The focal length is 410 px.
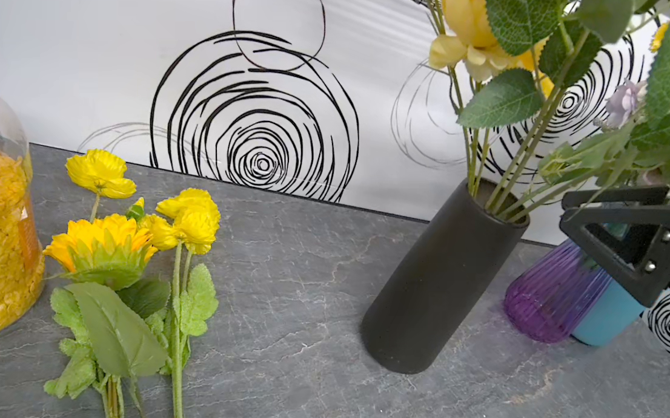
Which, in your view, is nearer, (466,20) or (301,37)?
(466,20)

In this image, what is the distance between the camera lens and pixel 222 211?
56.2 centimetres

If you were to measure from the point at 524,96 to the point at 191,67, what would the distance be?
441 mm

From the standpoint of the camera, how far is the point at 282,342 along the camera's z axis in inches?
17.13

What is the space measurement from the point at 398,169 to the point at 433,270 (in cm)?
35.4

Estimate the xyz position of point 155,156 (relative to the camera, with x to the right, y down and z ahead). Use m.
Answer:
(-0.265, -0.068, 0.610)

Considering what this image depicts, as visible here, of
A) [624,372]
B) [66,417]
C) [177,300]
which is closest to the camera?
[66,417]

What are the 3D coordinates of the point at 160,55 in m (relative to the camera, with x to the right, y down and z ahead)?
(-0.225, -0.179, 0.548)

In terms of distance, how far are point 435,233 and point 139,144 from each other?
17.52 inches

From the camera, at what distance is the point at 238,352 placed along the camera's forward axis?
40.6 cm

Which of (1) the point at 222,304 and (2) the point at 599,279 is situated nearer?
(1) the point at 222,304

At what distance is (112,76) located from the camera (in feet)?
1.794

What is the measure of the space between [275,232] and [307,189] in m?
0.147

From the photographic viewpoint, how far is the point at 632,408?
0.563m

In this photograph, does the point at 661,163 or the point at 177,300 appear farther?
the point at 177,300

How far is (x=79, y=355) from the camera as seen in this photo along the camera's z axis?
1.068 ft

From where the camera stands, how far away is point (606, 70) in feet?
2.246

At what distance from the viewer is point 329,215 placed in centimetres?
65.0

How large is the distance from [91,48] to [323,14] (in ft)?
0.956

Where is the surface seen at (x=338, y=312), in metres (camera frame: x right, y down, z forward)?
(0.004, 0.124, 0.498)

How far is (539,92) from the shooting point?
26.6 cm

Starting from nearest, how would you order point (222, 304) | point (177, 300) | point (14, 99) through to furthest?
1. point (177, 300)
2. point (222, 304)
3. point (14, 99)

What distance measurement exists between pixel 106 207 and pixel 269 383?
0.934 ft
